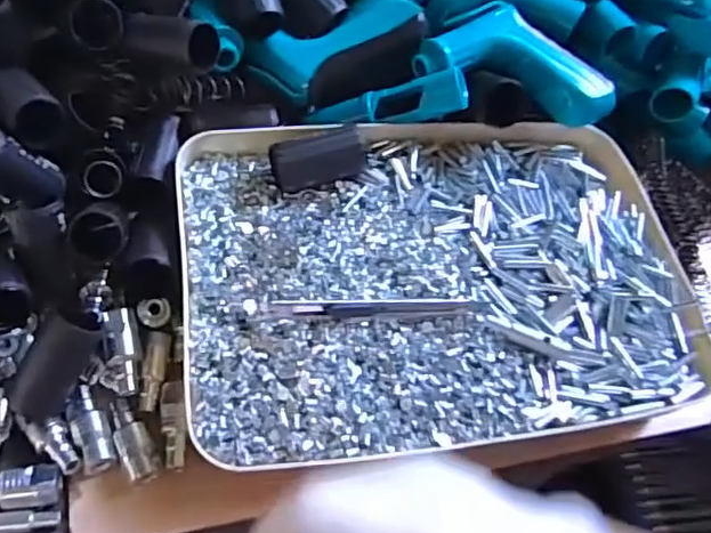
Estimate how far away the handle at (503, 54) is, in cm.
46.4
